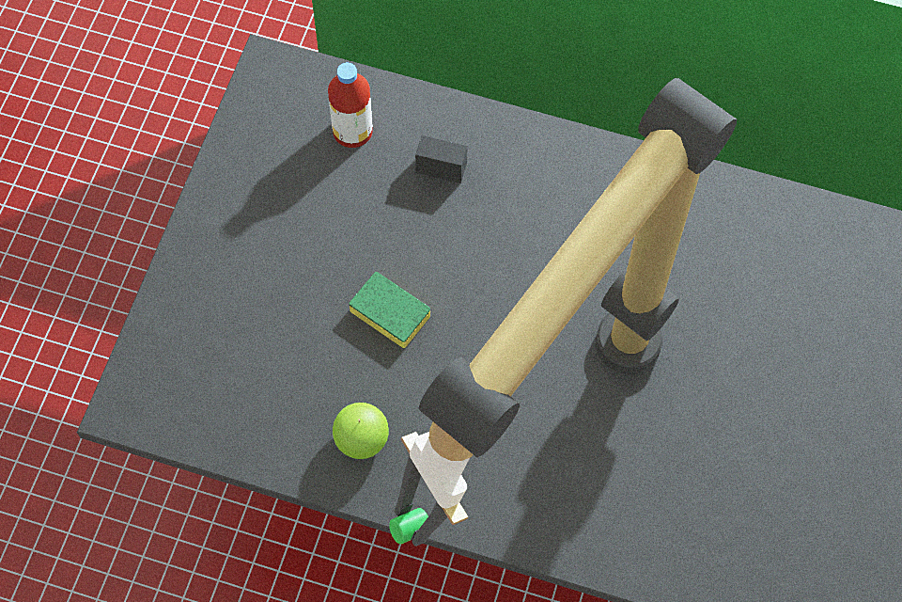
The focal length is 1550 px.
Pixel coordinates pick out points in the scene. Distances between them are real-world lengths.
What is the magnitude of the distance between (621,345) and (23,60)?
64.57 inches

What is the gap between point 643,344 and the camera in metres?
2.34

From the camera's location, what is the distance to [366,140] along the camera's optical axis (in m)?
2.55

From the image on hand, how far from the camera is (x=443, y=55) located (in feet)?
10.00

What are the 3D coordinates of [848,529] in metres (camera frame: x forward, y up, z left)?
(2.291, -0.337, -0.588)

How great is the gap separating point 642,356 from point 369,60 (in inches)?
42.21

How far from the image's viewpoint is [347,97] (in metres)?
2.42

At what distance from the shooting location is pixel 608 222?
1.74 m

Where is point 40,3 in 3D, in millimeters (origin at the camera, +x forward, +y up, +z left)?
(3393, 651, 898)

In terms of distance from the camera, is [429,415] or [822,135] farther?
[822,135]

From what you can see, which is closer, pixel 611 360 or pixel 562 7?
pixel 611 360

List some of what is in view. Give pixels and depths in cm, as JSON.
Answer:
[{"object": "cylinder", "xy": [407, 525], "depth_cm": 194.0}, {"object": "sponge", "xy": [390, 309], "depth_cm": 239.8}]

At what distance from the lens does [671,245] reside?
2.03 meters

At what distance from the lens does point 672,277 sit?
2.46 meters

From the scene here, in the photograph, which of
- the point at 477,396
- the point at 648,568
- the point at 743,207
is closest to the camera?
the point at 477,396

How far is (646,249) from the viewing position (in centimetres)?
204.1

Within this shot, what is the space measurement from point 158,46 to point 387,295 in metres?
1.21

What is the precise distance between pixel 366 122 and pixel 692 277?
57.9cm
